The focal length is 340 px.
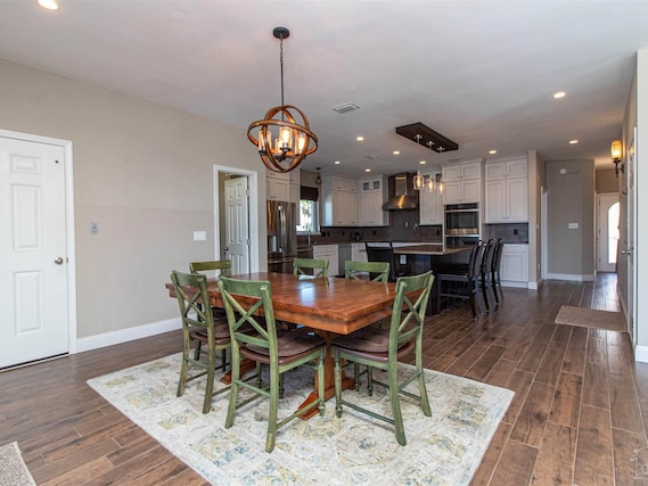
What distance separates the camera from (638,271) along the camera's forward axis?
284cm

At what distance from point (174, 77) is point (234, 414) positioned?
294cm

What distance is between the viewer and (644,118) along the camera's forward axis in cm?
276

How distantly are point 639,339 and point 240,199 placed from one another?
4.72 metres

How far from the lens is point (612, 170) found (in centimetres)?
826

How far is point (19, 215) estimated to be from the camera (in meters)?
3.05

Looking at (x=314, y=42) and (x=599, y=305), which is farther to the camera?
(x=599, y=305)

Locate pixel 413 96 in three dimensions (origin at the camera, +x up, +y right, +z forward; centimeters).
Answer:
(155, 95, 361)

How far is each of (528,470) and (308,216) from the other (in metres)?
6.84

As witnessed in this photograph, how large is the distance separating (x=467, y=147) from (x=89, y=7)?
5.30m

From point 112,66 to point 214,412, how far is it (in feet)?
9.76

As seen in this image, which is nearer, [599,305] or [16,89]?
[16,89]

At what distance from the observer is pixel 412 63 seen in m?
2.92

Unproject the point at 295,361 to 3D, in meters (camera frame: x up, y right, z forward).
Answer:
(-0.66, -0.16, 1.91)

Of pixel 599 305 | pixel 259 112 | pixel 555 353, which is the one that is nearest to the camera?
pixel 555 353

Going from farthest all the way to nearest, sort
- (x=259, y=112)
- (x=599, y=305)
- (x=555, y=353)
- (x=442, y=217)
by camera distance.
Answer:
(x=442, y=217) > (x=599, y=305) > (x=259, y=112) > (x=555, y=353)

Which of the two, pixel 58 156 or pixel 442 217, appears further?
pixel 442 217

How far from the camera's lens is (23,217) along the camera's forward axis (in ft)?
10.1

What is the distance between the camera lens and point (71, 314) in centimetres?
332

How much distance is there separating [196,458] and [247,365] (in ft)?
3.39

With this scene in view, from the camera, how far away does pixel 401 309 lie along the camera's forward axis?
180 cm

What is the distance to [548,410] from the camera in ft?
6.93

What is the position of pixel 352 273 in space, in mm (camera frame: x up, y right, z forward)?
(-287, 269, 3199)
